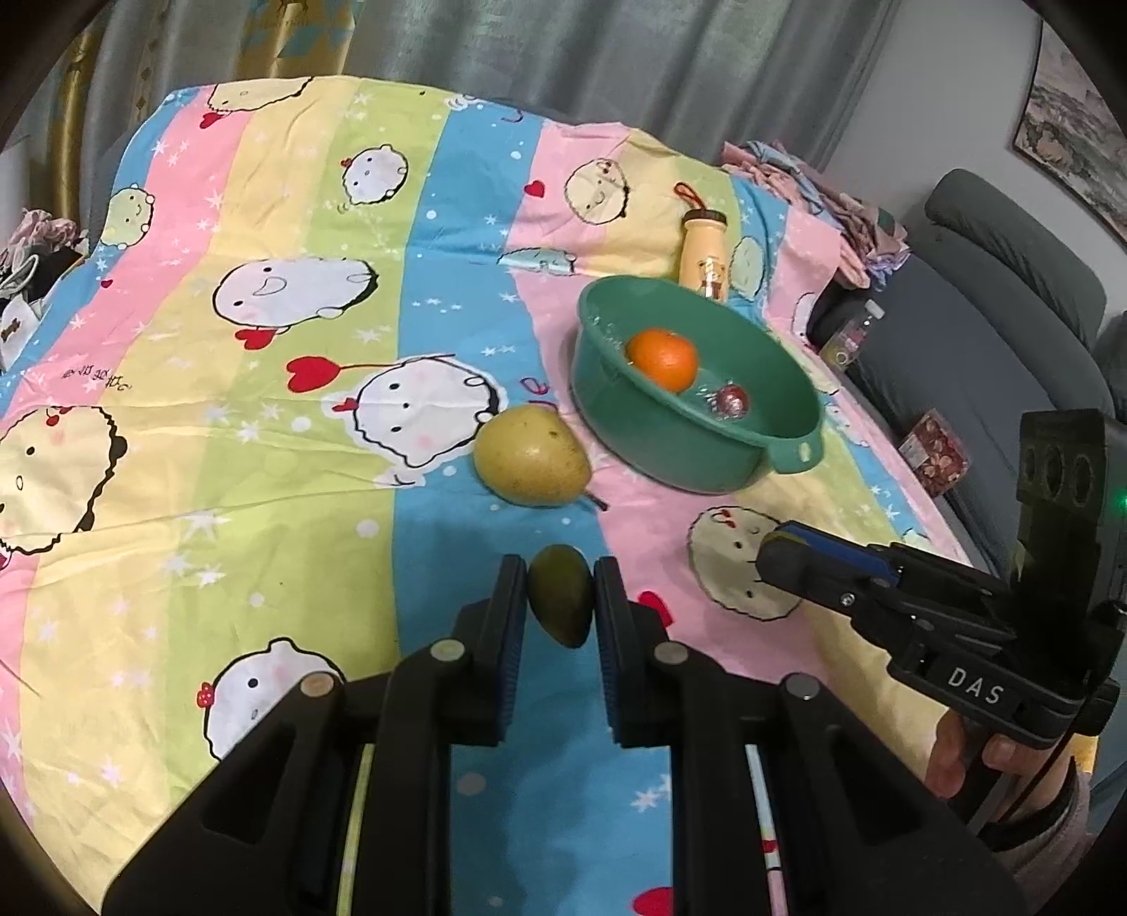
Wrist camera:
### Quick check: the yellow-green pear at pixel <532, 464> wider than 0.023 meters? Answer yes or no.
Yes.

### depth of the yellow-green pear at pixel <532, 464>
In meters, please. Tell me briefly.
Depth: 0.220 meters.

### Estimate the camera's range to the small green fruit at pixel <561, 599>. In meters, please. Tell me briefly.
Around 0.113 meters.

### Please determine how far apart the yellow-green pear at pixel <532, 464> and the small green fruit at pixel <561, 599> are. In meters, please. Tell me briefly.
Somewhere around 0.114 meters.

